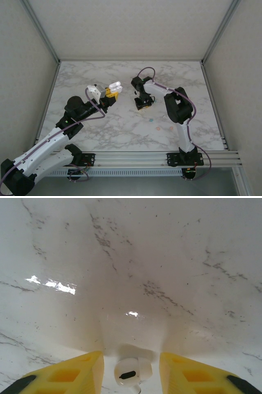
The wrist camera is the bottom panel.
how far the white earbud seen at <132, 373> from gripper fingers 1 cm.
